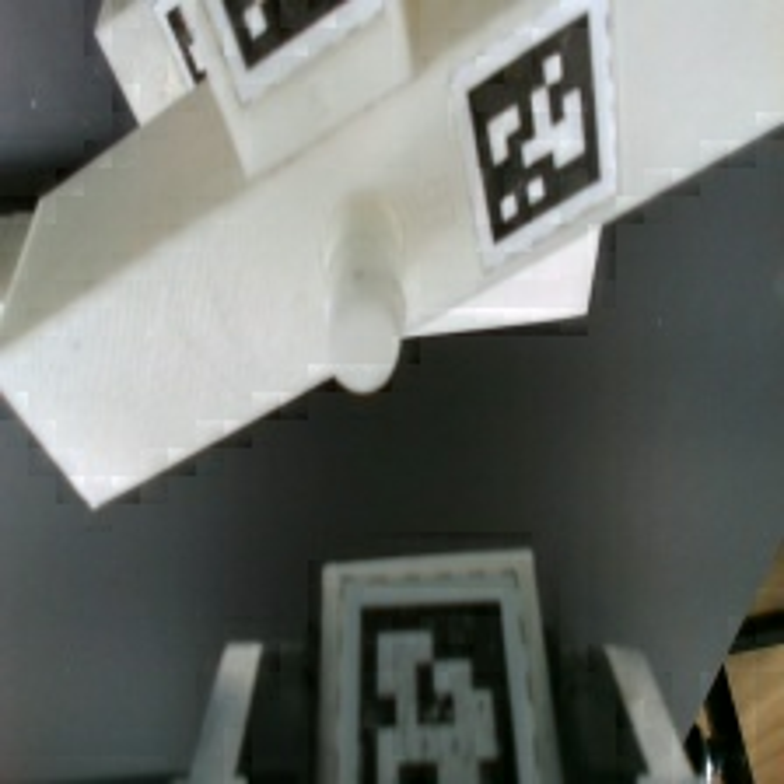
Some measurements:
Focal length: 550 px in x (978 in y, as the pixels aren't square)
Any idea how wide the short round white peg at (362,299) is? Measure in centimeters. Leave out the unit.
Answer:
1.1
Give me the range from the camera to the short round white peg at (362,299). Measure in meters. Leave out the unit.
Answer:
0.089
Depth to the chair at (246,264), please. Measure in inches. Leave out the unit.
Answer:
4.0
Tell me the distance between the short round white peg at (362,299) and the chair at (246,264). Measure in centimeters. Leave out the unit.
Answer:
2.6
